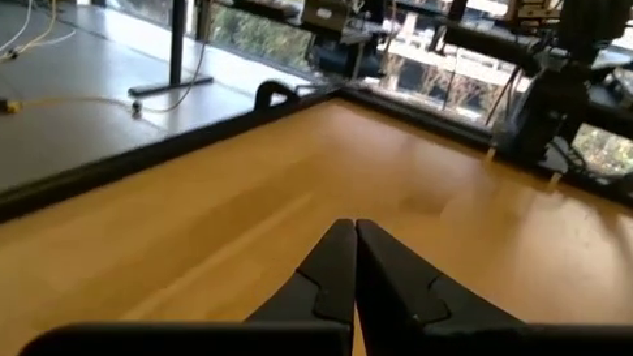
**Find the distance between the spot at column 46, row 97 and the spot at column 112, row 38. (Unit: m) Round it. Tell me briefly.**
1.6m or so.

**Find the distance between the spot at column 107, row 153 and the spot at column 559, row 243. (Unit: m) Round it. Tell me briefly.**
2.1m or so.

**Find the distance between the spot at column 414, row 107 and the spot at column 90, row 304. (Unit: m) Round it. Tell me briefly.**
0.7m or so.

